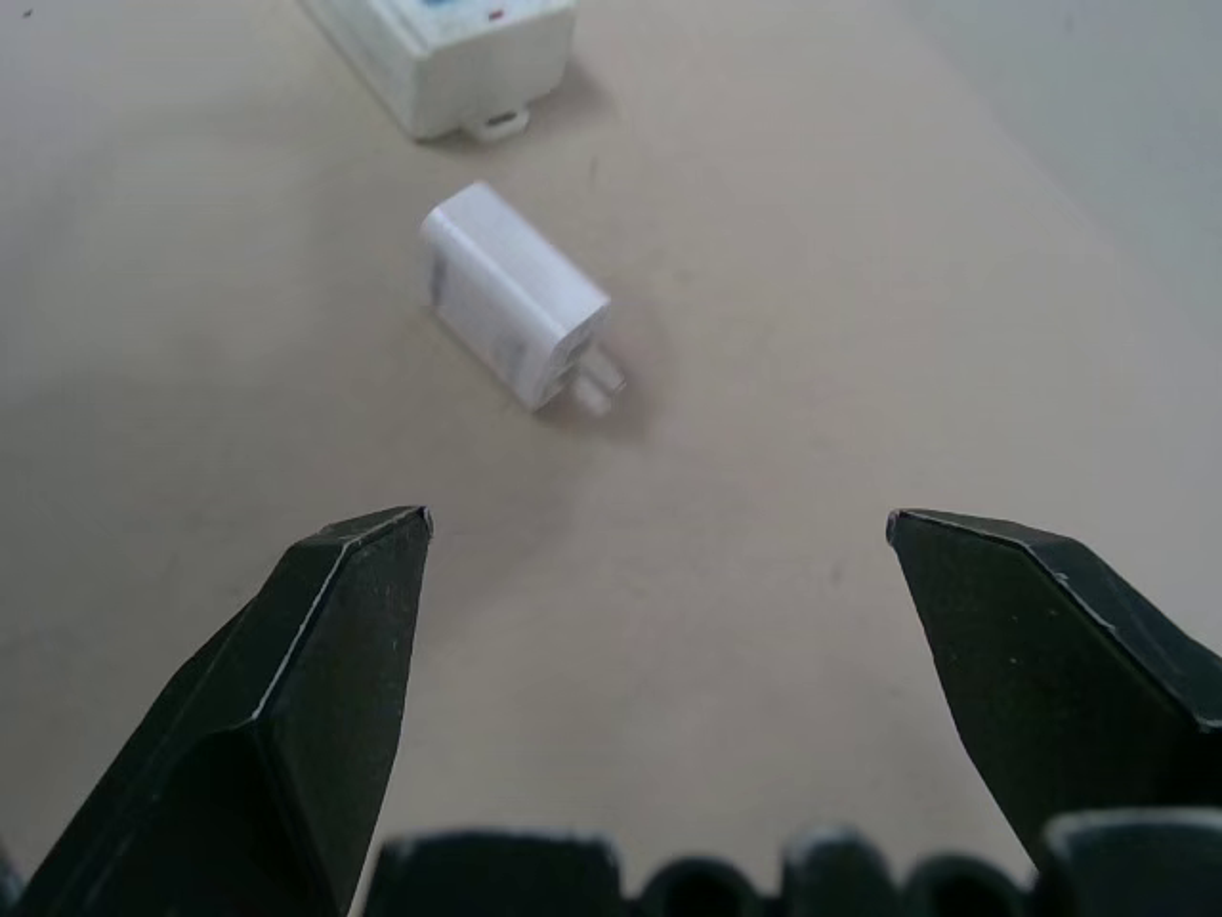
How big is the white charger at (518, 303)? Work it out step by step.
Actual size ≈ 6.8 cm
Edges: (430, 215), (611, 396)
Apparent size = √((611 - 430)² + (396 - 215)²) = 256 px
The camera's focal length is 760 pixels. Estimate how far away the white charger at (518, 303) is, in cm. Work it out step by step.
Depth = focal length × actual size / apparent size = 760 × 6.8 / 256 = 20.2 cm
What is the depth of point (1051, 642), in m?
0.069
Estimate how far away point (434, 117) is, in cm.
22.7
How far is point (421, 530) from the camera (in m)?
0.099
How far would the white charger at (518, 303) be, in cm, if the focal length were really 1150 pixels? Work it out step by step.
Depth = focal length × actual size / apparent size = 1150 × 6.8 / 256 = 30.5 cm
